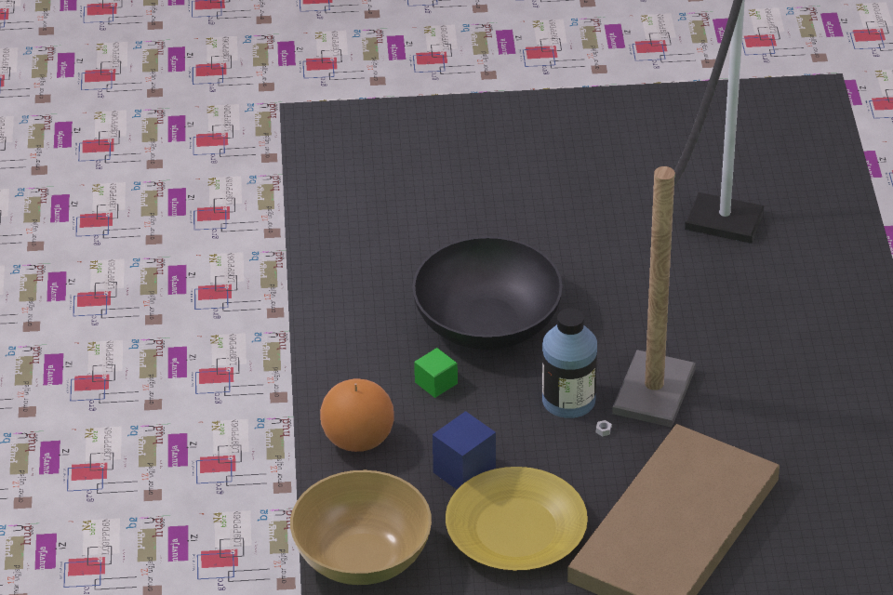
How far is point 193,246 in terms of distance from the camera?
460.1cm

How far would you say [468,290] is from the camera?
3.550 metres

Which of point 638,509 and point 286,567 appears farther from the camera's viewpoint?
point 286,567

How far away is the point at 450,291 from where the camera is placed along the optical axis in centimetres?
354.2

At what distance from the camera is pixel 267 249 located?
4.594m

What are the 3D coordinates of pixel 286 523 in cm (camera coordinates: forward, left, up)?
(416.4, 22.4, -31.8)

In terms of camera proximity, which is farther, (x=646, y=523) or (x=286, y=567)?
(x=286, y=567)

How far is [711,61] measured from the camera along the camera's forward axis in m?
4.927

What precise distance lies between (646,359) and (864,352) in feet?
0.901

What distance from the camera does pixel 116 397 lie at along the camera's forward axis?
171.49 inches

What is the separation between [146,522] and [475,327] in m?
0.852

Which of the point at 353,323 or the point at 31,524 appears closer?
the point at 353,323

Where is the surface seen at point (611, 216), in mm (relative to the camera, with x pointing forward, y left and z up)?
(3658, -203, 100)

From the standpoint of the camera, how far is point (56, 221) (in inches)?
183.02

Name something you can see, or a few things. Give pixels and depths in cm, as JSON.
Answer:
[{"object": "block", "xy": [463, 450], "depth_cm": 327.7}, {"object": "bottle", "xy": [569, 366], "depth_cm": 334.3}]

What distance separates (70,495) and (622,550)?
1.234 metres

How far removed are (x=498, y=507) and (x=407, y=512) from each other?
10.6 centimetres

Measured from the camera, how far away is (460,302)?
3.538 metres
